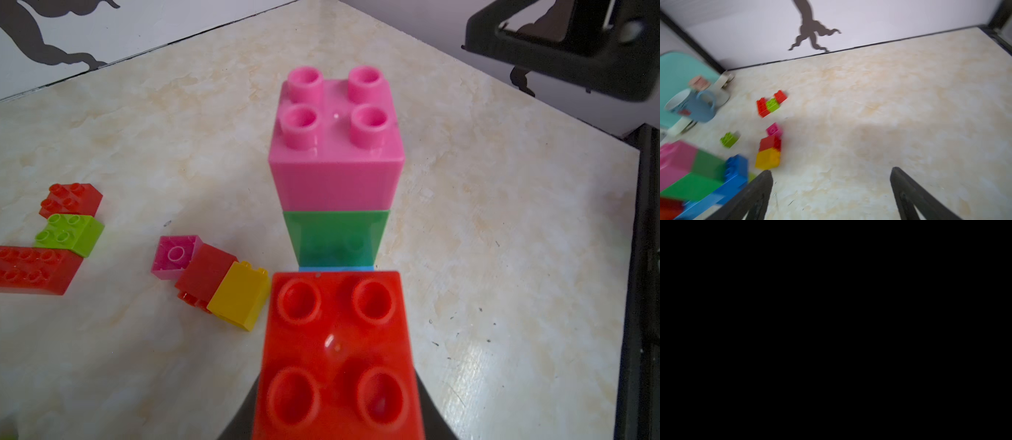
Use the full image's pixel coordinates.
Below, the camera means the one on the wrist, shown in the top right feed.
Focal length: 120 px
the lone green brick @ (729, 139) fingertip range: 397 mm.
